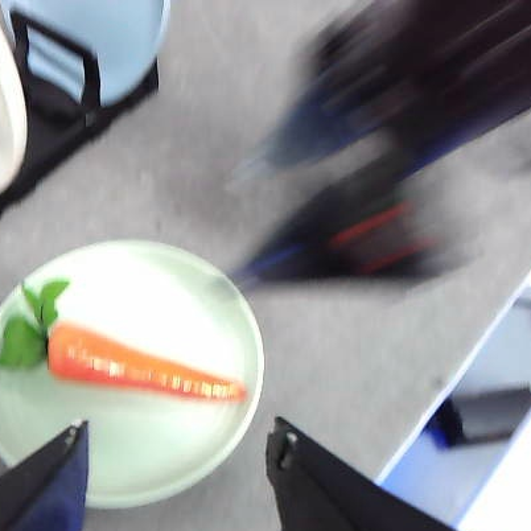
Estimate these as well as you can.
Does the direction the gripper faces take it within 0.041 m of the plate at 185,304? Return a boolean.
False
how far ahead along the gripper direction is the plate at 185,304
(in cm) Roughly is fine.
32 cm
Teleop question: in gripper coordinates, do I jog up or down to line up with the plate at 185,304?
Down
